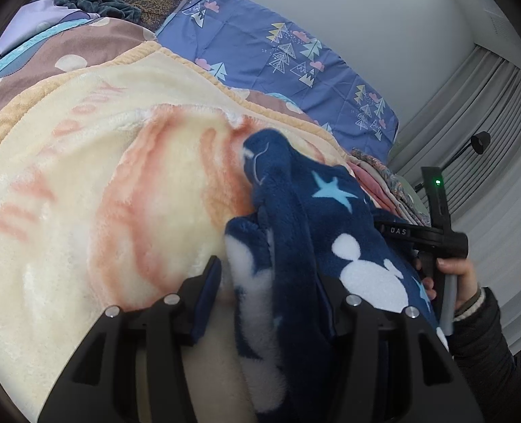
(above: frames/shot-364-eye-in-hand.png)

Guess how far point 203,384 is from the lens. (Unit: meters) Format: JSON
{"answer_m": 0.066}
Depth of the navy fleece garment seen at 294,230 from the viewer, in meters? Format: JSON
{"answer_m": 0.101}
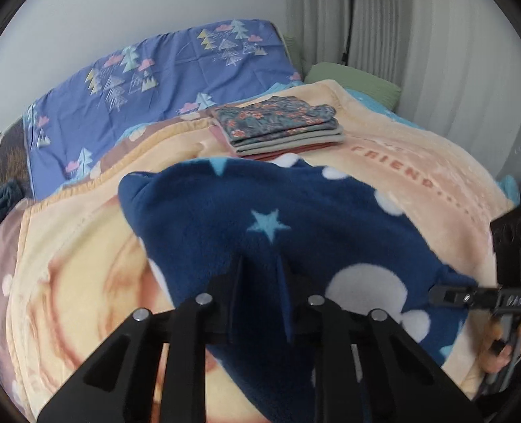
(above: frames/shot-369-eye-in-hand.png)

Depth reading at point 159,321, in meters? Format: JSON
{"answer_m": 0.067}
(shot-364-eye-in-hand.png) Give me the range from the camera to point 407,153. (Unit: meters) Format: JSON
{"answer_m": 1.338}
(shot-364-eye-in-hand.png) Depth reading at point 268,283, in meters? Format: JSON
{"answer_m": 0.089}
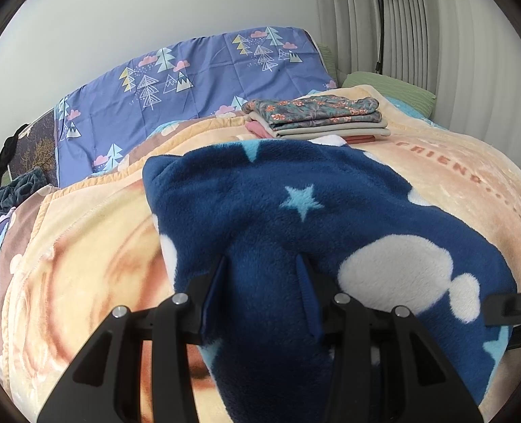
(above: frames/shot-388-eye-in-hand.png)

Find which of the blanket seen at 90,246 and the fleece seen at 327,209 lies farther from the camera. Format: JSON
{"answer": "blanket"}
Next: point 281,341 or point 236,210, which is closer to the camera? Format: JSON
{"answer": "point 281,341"}
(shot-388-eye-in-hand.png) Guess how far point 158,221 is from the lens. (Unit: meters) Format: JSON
{"answer_m": 0.128}
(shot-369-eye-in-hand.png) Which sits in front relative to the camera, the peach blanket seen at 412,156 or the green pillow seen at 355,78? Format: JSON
{"answer": "peach blanket"}
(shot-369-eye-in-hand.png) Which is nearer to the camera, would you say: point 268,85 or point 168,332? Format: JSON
{"answer": "point 168,332"}
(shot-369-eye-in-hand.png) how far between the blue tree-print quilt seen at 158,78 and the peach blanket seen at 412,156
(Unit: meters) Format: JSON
{"answer_m": 1.000}
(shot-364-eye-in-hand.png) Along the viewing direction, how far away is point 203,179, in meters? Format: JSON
{"answer_m": 0.150}
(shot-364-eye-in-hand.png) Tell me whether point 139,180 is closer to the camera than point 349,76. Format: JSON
{"answer": true}
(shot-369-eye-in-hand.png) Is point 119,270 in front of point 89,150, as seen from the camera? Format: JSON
{"answer": true}
